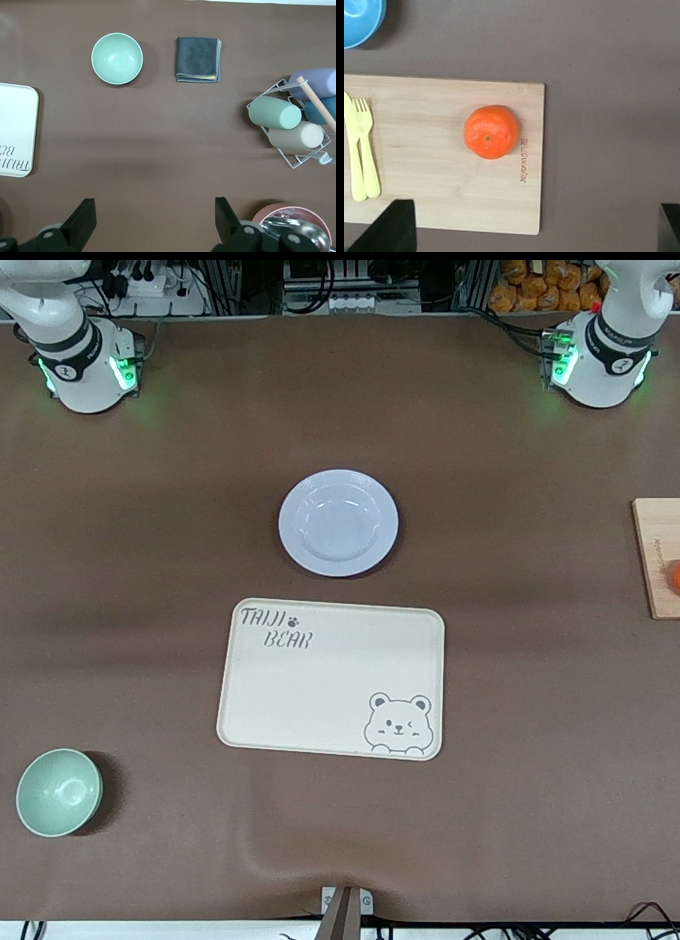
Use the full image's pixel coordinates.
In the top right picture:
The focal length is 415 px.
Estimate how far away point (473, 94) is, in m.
0.62
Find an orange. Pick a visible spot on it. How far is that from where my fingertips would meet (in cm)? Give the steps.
Where the fingertips would meet: pixel (538, 226), depth ≈ 16.4 cm
Orange: pixel (491, 133), depth ≈ 56.7 cm
Forward = object depth − fingertip depth = 56.7 − 16.4 = 40.3 cm
Right of the fingertips ≈ -8.8 cm
Down from the fingertips ≈ 2.4 cm
Distance = √(forward² + right² + down²) = √(40.3² + (-8.8)² + 2.4²) = 41.3 cm
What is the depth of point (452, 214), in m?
0.65
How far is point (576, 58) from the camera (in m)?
0.62
